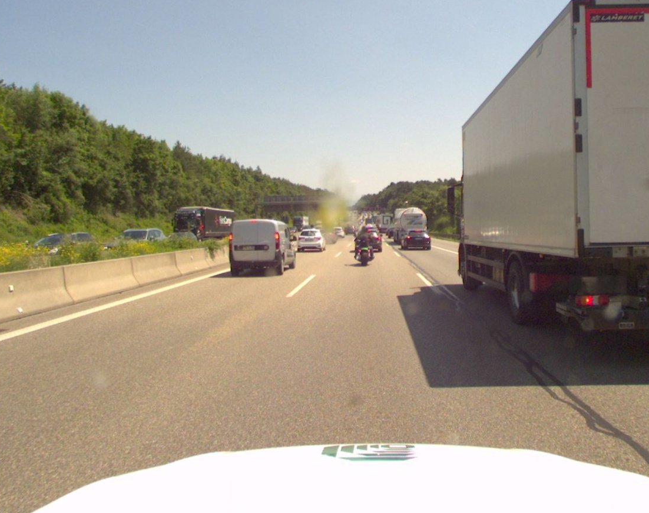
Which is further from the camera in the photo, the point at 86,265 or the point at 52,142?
the point at 52,142

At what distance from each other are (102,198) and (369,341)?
7280cm

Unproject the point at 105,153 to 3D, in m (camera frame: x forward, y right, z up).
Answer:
(80.97, -29.98, 14.27)

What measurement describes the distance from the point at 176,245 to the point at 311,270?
18.7 feet

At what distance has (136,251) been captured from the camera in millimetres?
17550

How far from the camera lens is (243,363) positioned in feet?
22.1

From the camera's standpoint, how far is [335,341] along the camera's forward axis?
7.84 m

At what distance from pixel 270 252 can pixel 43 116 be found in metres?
61.0

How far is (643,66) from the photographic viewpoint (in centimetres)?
550

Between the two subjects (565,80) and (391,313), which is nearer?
(565,80)

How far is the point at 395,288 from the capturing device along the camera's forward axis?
14.4 m

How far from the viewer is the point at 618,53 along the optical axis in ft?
16.0

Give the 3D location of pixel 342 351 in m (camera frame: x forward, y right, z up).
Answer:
(7.12, 0.26, -1.15)

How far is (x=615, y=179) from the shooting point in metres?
4.90

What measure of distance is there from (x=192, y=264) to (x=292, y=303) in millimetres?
10128

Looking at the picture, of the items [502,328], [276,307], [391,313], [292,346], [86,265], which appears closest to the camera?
[292,346]

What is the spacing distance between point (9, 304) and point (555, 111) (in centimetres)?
960

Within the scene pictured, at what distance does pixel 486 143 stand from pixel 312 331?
489cm

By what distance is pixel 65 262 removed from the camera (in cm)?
1416

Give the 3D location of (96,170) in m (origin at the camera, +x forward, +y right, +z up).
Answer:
(73.48, -28.19, 10.76)

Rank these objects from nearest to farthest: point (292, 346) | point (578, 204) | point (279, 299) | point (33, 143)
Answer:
1. point (578, 204)
2. point (292, 346)
3. point (279, 299)
4. point (33, 143)

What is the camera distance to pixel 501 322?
898 cm

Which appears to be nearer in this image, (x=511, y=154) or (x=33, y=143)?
(x=511, y=154)
